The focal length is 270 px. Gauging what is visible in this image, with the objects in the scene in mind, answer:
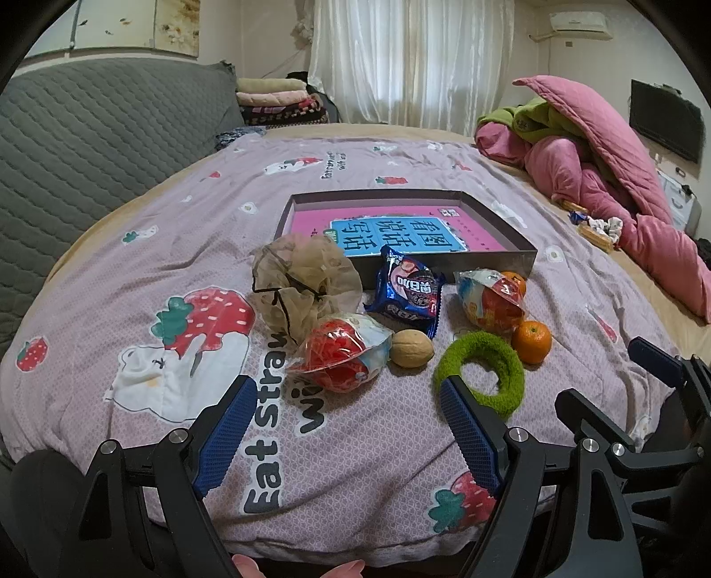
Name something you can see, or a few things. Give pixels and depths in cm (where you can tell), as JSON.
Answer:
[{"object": "walnut", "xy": [410, 349], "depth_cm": 19.6}, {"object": "shallow grey box", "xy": [489, 264]}, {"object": "beige mesh scrunchie", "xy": [302, 279]}, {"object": "grey quilted headboard", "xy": [89, 142]}, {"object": "blue biscuit packet", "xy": [407, 293], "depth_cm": 22.4}, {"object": "screen", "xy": [667, 119]}]

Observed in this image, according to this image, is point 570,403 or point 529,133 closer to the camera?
point 570,403

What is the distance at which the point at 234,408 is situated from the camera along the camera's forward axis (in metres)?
0.090

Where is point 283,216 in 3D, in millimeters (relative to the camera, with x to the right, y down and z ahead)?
(-92, -120, 352)

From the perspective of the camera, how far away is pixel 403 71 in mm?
1971

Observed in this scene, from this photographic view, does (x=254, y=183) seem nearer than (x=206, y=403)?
No

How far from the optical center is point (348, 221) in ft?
1.293

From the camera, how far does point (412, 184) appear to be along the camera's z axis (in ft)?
1.798

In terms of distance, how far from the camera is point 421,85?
2058 millimetres

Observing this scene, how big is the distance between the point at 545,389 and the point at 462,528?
5.01 inches

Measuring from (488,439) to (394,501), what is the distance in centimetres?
10.0

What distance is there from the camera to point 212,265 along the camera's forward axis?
1.053 ft

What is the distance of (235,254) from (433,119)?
9.663 feet

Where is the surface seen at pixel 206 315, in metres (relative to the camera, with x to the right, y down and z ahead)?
(-0.138, 0.010, 0.236)

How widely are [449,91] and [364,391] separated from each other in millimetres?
3182

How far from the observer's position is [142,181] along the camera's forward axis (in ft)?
2.050

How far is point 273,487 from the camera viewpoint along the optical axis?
0.137 metres

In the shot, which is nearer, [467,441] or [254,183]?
[467,441]
